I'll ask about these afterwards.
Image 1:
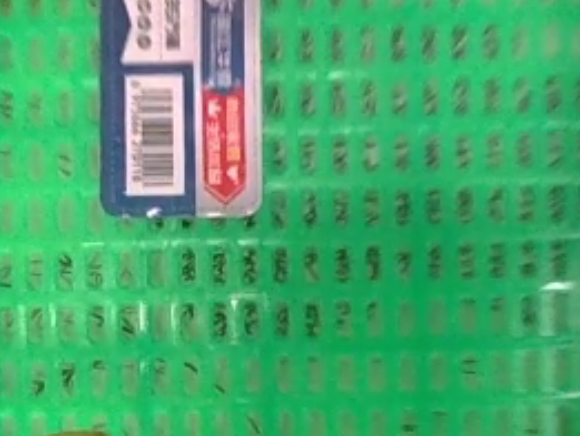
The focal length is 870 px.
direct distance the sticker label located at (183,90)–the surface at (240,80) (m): 0.013
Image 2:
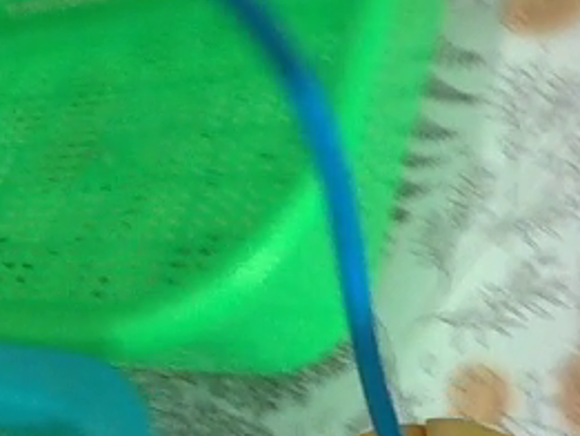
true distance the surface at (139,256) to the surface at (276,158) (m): 0.069
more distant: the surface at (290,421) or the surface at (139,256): surface at (139,256)
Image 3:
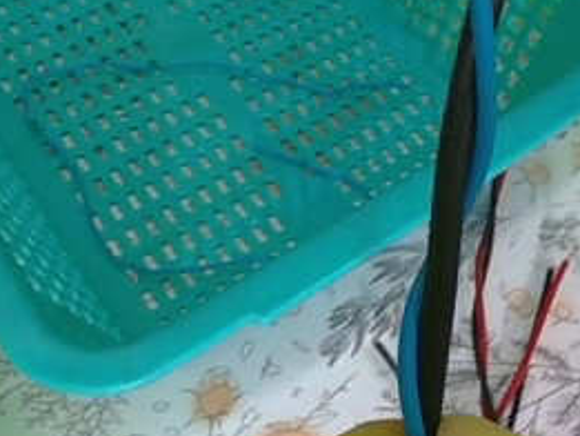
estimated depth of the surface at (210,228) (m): 0.392
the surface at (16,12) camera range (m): 0.454
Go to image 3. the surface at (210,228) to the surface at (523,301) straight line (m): 0.142
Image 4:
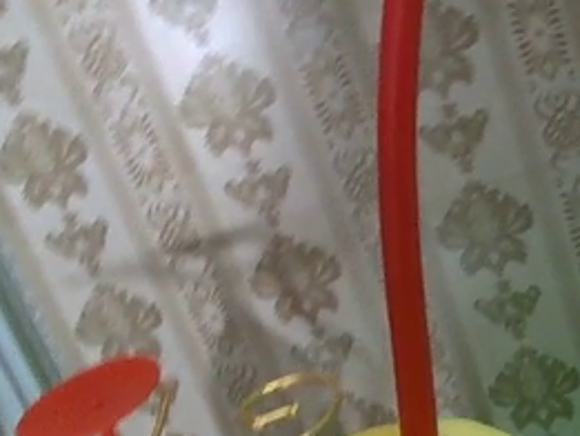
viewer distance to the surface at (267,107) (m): 0.590
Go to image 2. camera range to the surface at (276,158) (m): 0.367
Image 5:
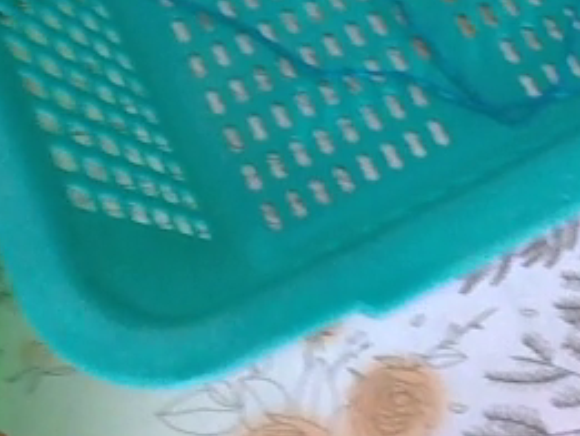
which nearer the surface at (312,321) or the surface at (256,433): surface at (312,321)
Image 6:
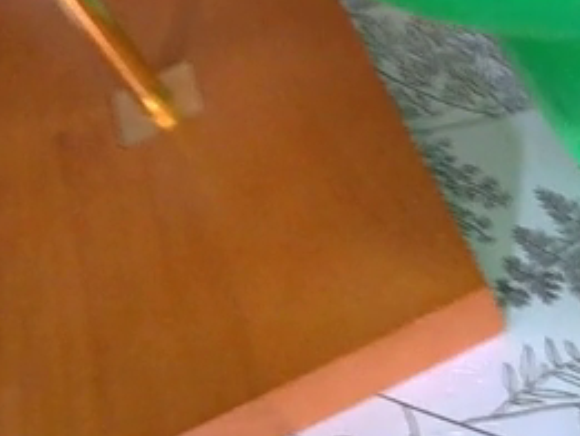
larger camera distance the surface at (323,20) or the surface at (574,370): surface at (323,20)
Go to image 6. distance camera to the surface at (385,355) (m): 0.181
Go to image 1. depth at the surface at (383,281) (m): 0.187
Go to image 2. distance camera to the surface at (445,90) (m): 0.349
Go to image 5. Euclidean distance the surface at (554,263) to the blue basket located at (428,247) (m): 0.115
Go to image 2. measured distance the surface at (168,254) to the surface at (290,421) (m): 0.099
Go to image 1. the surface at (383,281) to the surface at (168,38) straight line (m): 0.070
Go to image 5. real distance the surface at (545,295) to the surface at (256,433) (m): 0.101
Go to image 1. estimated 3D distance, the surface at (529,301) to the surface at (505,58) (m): 0.052
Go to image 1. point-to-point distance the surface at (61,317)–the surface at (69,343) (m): 0.006
